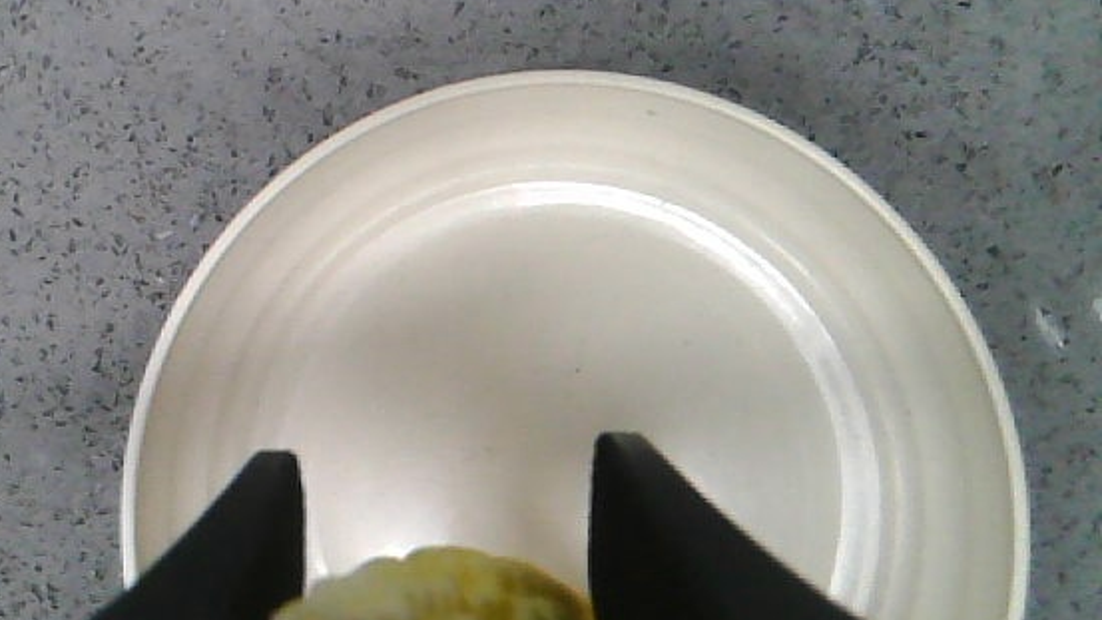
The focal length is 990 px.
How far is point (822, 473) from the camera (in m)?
0.236
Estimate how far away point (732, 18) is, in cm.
25.5
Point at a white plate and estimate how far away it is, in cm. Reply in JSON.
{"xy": [529, 262], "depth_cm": 24.3}
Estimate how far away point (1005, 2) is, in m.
0.253
